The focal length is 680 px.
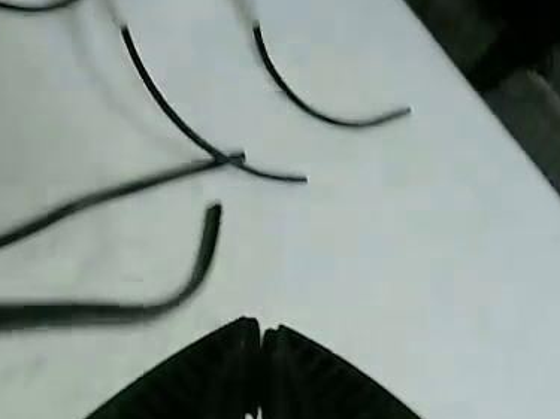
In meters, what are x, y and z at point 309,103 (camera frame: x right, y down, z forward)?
(0.018, -0.065, 0.422)

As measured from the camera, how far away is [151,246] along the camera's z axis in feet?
1.127

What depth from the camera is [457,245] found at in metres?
0.433

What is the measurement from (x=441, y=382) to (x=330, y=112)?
177 mm

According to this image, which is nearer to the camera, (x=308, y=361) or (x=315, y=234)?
(x=308, y=361)

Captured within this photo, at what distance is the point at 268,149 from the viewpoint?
15.59 inches

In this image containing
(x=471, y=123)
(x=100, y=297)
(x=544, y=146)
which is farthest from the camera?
(x=544, y=146)

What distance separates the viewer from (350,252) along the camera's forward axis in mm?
395

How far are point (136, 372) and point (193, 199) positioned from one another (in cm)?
9.7

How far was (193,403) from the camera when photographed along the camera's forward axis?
107 millimetres

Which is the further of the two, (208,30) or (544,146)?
(544,146)

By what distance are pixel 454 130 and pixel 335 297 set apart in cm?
16.3

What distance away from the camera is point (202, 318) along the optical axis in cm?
34.1

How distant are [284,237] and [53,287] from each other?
0.127 m

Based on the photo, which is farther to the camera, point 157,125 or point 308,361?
point 157,125

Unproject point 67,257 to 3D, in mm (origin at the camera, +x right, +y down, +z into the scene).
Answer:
(-102, 23, 325)

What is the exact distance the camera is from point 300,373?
0.114m

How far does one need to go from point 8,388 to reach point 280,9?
27.8 centimetres

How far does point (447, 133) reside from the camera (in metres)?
0.466

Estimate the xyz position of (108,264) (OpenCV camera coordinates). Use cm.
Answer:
(-8.4, 2.7, 33.2)

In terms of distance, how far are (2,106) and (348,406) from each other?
0.288m

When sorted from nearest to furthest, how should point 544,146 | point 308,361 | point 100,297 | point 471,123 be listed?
1. point 308,361
2. point 100,297
3. point 471,123
4. point 544,146

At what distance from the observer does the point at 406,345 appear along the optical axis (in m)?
0.389
